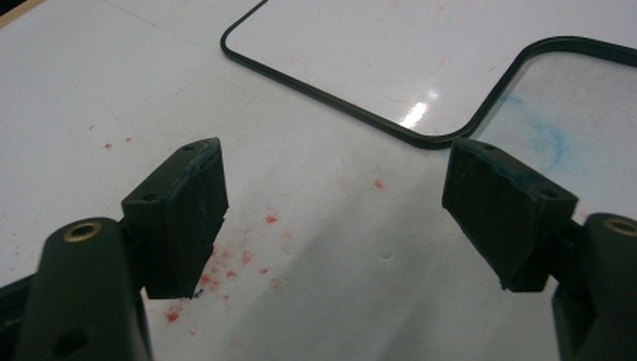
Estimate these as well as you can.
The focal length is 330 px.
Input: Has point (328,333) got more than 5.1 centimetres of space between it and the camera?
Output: yes
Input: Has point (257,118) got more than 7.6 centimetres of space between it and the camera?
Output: yes
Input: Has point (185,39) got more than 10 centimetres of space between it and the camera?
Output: yes
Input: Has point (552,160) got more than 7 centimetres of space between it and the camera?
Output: yes
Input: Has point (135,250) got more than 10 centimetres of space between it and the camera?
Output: no
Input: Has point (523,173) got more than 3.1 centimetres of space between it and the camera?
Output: yes
